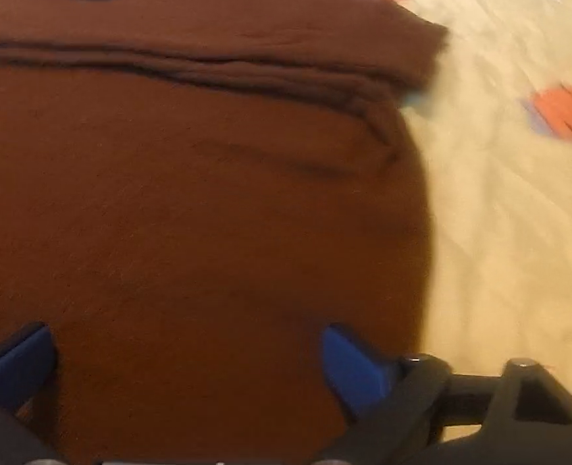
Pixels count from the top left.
what is distance between the yellow bedspread at pixel (x=558, y=234) and the brown knit garment at pixel (x=99, y=182)
(Unit: inches)
About 8.3 inches.
Measure the surface at (x=235, y=137) to the surface at (x=478, y=358), straight line. (Unit: inches)
About 5.6 inches.
Is the yellow bedspread at pixel (x=558, y=234) at less than 3.4 inches from the camera? Return a boolean.
False
Judging by depth only, is the brown knit garment at pixel (x=99, y=182) nearer to the viewer than the surface at (x=530, y=128)? Return a boolean.
True
what depth is the surface at (x=478, y=358) at
(Unit: inches)
About 6.4 inches.
